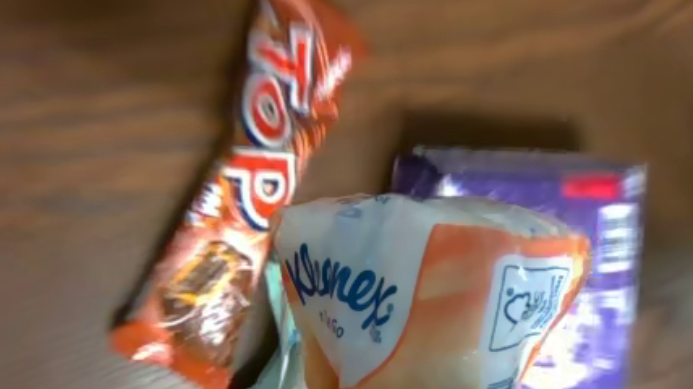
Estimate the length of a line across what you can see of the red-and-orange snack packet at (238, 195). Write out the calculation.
Actual size ~ 17.3 cm
Edge pixels: (167, 365), (321, 1)
Size in the image = sqrt((321 - 167)**2 + (365 - 1)**2) = 395 px
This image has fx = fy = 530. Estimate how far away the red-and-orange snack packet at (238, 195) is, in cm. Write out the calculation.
Distance from the camera = focal length * actual size / size in the image = 530 * 17.3 / 395 = 23.2 cm
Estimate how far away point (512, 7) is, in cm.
28.3
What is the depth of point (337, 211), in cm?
7.7
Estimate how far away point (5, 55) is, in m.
0.198
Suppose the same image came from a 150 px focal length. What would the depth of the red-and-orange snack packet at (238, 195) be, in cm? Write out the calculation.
Distance from the camera = focal length * actual size / size in the image = 150 * 17.3 / 395 = 6.6 cm
